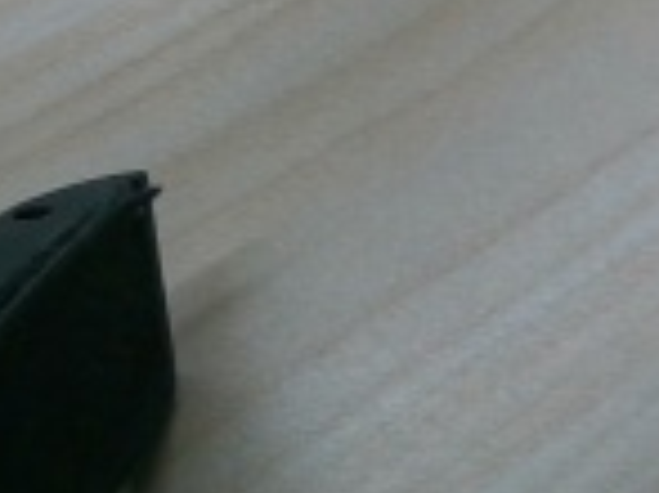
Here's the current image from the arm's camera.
Along the camera's viewing axis, pixel (455,100) is 0.113 m out.
From where the picture was taken, pixel (208,203) is about 0.114 m away.
From where the picture was taken, pixel (490,477) is about 0.097 m away.
Measured point to point, pixel (490,477) and pixel (611,150) are 0.038 m apart.
